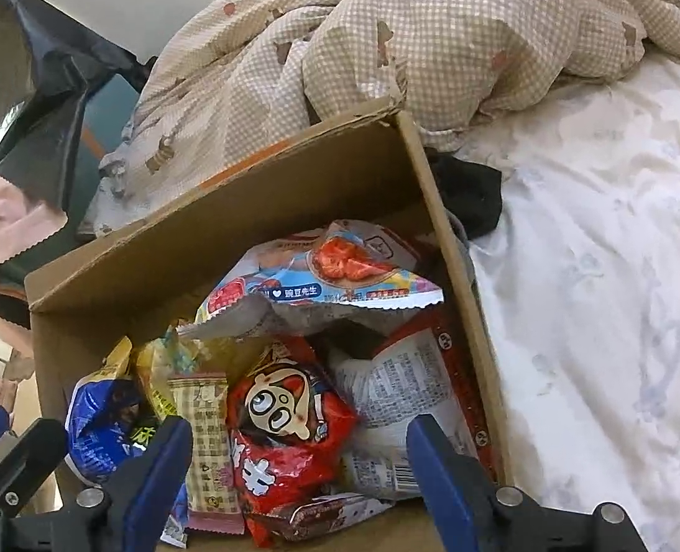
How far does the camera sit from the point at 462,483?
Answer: 7.8 cm.
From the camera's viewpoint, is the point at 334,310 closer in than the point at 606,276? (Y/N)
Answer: Y.
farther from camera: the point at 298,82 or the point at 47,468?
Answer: The point at 298,82.
